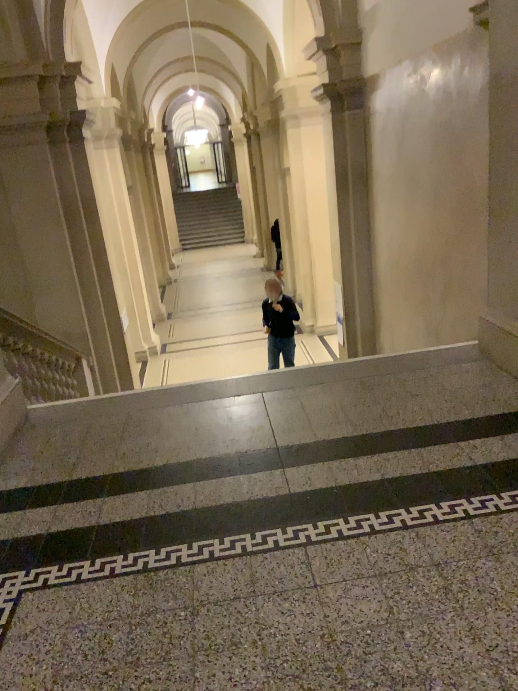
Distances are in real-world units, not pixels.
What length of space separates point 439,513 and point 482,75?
315 centimetres

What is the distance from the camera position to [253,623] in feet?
5.72

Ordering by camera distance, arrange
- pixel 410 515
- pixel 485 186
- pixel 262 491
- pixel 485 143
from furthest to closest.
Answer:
1. pixel 485 143
2. pixel 485 186
3. pixel 262 491
4. pixel 410 515

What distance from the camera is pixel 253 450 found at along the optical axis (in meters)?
2.78

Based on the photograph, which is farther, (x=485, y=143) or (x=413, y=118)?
(x=413, y=118)

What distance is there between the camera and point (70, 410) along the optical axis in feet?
11.4

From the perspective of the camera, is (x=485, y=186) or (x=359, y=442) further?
(x=485, y=186)

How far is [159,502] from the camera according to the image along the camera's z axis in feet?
7.95

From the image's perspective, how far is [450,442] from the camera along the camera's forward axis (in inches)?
104

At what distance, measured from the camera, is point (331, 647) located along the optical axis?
1619 mm

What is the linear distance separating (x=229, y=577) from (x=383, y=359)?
2.07 metres

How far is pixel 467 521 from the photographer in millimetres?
2080

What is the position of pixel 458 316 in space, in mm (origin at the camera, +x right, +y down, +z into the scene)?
(1572, -173, 4488)

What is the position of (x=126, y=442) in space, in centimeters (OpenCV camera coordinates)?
(-69, 55, 302)

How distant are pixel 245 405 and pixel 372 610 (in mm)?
1652

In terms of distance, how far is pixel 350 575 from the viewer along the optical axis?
190cm

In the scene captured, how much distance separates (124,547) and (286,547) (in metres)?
0.62

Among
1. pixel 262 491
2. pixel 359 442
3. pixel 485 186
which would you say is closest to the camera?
pixel 262 491

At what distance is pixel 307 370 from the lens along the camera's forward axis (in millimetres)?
3635

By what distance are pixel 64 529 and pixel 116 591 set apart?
0.46 metres

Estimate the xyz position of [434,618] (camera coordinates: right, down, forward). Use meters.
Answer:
(0.52, 0.82, 1.69)

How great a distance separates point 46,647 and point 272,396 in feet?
6.10
